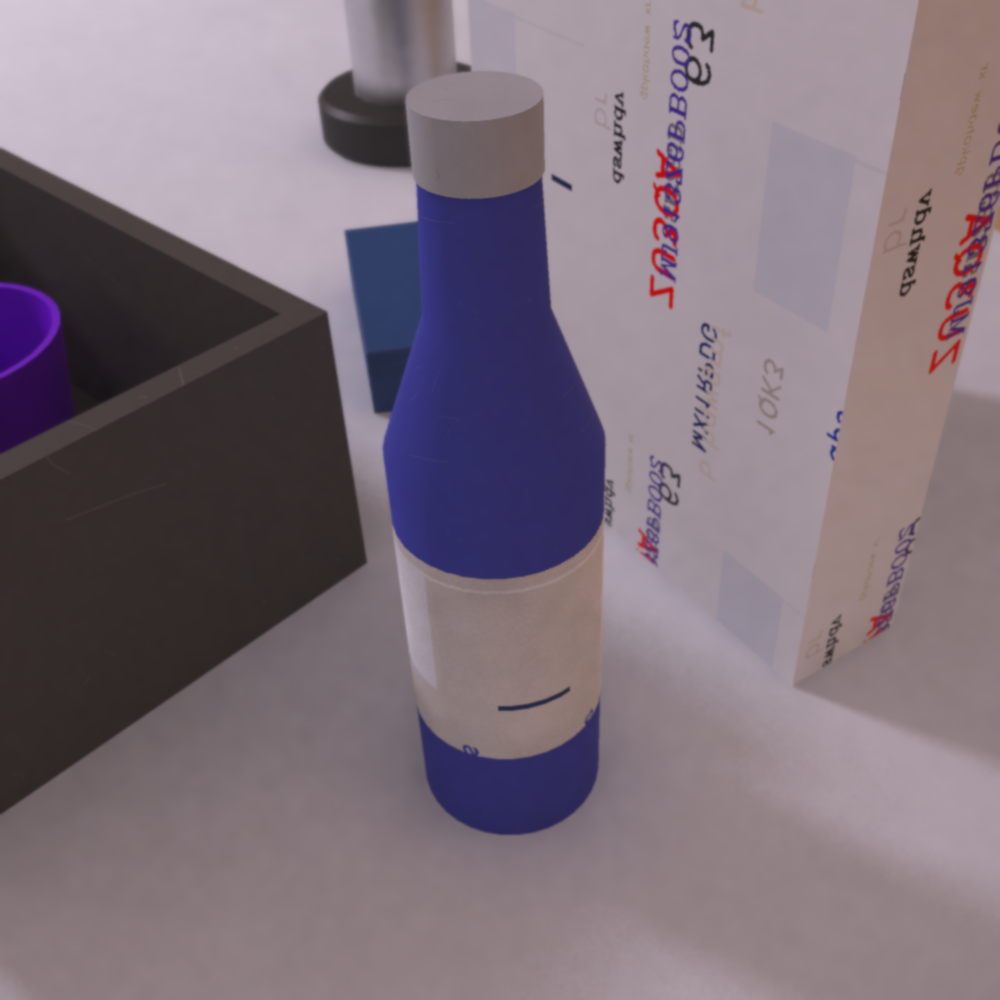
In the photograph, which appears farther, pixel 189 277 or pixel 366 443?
pixel 366 443

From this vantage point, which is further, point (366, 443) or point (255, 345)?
point (366, 443)

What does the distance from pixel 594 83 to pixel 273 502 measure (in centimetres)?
18.5

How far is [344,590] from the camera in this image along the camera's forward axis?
1.513 ft

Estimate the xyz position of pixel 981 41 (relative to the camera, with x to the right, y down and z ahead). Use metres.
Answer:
(0.119, -0.114, 0.281)

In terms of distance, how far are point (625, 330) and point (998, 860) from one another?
0.216 metres

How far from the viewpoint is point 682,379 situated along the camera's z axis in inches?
15.64

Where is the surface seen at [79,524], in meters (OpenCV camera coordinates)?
(-0.133, 0.008, 0.357)

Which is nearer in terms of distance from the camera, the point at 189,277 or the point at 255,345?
the point at 255,345

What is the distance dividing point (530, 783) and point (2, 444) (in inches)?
9.80

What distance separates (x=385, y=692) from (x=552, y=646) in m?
0.120

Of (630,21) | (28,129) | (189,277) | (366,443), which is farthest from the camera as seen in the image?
(28,129)

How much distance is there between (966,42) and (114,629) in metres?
0.311

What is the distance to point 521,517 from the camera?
0.929 feet

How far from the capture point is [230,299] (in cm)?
41.8

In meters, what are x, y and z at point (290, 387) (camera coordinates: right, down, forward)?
(-0.074, -0.040, 0.399)

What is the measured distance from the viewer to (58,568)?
358 millimetres

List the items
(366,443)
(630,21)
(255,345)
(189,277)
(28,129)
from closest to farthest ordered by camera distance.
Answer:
(630,21) → (255,345) → (189,277) → (366,443) → (28,129)

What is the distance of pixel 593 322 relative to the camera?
1.420ft

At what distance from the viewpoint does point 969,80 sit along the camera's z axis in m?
0.286

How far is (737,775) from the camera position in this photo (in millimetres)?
383

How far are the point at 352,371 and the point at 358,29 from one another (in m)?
0.302

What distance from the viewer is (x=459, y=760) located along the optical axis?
35.1 centimetres
